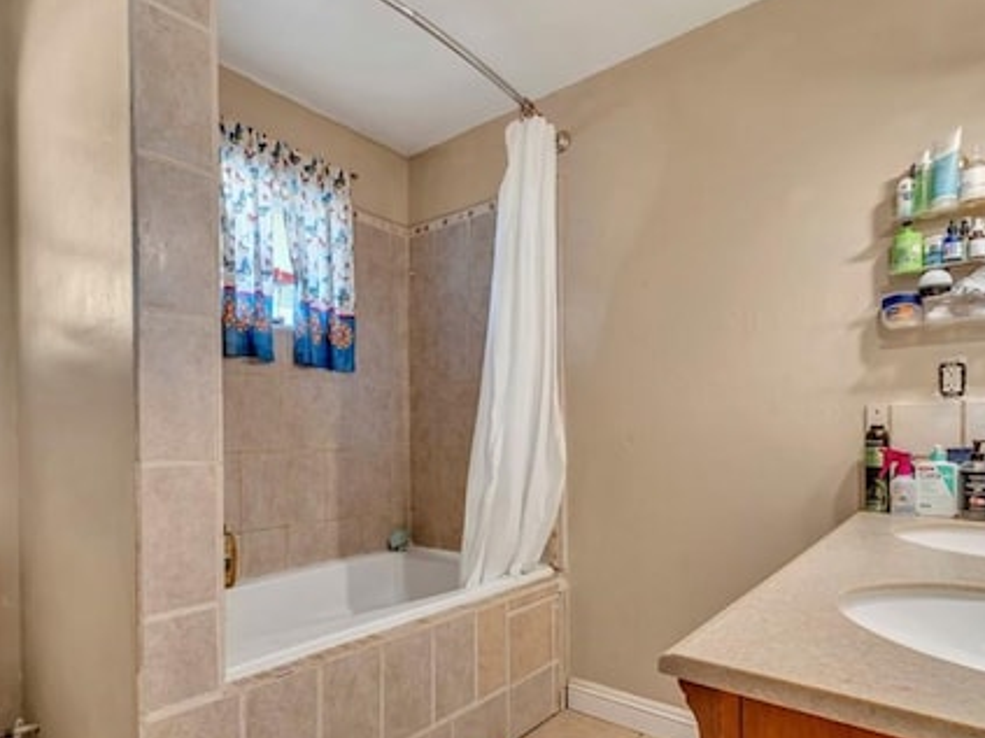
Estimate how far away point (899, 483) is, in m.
1.507
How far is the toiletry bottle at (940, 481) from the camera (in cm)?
145.9
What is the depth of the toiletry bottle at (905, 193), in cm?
153.9
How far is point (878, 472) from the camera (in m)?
1.579
